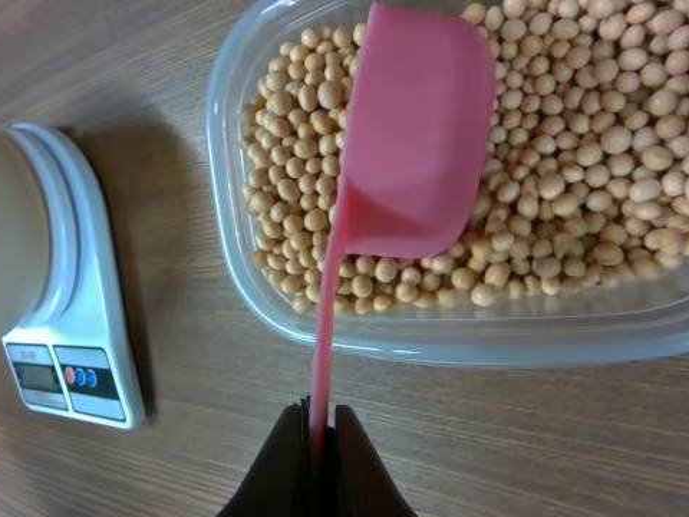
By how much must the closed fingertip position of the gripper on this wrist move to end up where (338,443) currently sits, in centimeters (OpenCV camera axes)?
(0.4, -0.5, -2.0)

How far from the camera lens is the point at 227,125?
160 millimetres

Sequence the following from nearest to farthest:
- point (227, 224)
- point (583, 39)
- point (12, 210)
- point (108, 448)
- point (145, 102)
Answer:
point (583, 39)
point (227, 224)
point (12, 210)
point (145, 102)
point (108, 448)

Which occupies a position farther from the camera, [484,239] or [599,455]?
[599,455]

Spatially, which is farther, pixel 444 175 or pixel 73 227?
pixel 73 227

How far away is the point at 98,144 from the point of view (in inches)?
12.10

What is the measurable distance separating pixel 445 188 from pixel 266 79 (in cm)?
7.6

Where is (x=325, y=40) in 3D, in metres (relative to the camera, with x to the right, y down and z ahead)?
(-0.006, -0.069, 0.147)

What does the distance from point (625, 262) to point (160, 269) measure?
251 millimetres

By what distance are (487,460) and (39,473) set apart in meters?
0.41

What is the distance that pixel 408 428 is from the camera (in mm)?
220

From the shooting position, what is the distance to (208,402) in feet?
0.93

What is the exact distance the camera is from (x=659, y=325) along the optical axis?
10.7cm

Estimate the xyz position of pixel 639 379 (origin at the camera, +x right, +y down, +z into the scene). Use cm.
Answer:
(10.6, 4.4, 17.2)

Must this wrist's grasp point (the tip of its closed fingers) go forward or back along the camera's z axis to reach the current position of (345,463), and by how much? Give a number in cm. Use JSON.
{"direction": "back", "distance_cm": 2.6}

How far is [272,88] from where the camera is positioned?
0.502ft

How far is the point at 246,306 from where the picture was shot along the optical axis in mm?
260

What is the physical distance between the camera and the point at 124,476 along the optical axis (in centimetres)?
34.2

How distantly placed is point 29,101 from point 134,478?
0.978ft

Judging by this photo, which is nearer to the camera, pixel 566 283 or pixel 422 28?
pixel 422 28

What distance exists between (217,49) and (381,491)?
0.811 ft

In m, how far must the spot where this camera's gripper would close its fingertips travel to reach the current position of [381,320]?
0.06

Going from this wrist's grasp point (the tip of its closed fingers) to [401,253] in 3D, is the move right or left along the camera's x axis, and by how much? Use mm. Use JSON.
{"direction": "right", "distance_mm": 21}

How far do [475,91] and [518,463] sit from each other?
0.508ft

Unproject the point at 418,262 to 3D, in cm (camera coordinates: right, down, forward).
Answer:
(2.3, 0.1, 14.9)

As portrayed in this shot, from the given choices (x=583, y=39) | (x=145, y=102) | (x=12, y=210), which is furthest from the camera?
(x=145, y=102)

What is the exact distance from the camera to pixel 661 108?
128 millimetres
